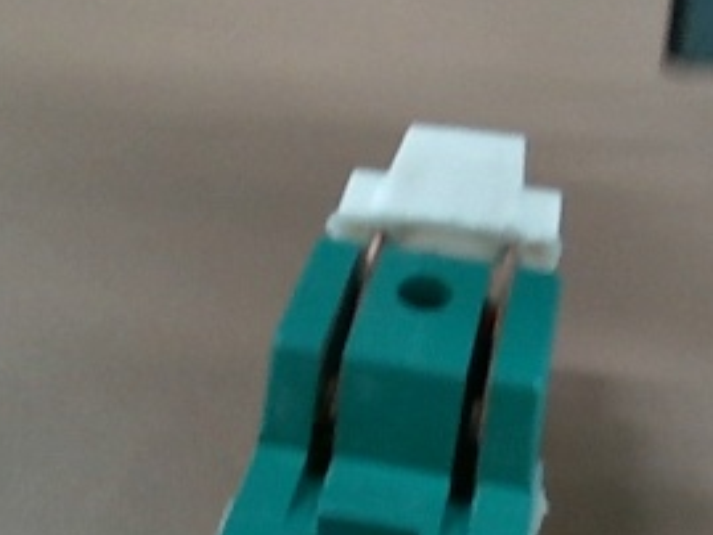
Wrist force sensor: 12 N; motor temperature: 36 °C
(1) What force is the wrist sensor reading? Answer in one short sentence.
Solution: The wrist force sensor reads 12 N.
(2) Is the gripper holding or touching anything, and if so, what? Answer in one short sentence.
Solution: No gripper can be clearly seen holding or touching anything in this photo.
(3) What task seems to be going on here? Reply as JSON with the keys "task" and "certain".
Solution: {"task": "possibly approaching or operating a green and white knife switch", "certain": false}
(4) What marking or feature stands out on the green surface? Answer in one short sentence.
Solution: It has two long dark slots with a round dark hole between them near the top.
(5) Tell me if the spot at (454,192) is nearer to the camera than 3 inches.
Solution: nope
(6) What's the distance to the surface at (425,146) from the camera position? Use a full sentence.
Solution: The estimated depth of the surface at (425,146) from the camera is 7.6 inches.
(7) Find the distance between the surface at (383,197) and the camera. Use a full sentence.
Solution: Measured from the camera, the surface at (383,197) is 7.1 inches away.
